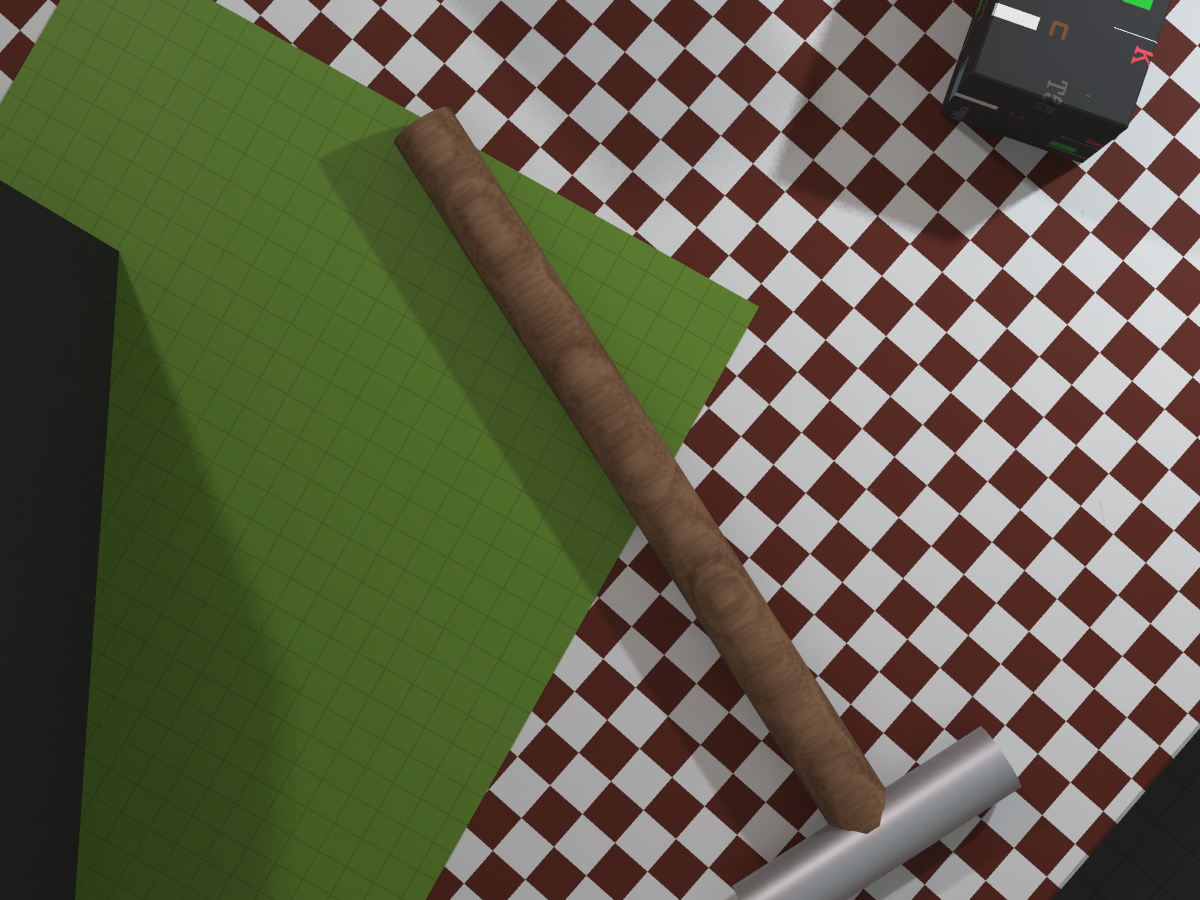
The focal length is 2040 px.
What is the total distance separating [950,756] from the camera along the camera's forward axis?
29.64 inches

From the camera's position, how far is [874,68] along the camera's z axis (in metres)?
0.785

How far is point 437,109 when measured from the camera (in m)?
0.760

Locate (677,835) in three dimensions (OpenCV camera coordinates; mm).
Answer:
(29, 146, 772)

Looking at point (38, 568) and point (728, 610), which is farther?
point (728, 610)

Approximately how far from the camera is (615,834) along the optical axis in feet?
2.533

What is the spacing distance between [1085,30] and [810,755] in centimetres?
27.7

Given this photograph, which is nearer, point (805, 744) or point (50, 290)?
point (50, 290)

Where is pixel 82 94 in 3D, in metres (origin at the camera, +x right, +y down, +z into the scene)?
(-0.198, -0.136, 0.783)

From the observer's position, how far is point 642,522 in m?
0.757

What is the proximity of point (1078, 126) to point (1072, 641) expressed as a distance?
19.4 cm

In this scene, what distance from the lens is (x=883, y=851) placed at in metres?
0.745

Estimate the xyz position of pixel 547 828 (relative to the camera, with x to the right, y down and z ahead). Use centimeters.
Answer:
(-2.0, 14.3, 77.2)

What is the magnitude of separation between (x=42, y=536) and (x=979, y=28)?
14.90 inches

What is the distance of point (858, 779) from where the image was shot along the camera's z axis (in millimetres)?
748

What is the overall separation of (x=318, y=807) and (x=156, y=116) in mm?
271

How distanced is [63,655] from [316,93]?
0.232 metres

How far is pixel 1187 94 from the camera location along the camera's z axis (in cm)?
78.4

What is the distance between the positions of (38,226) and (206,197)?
0.392 feet

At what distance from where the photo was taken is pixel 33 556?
686 mm
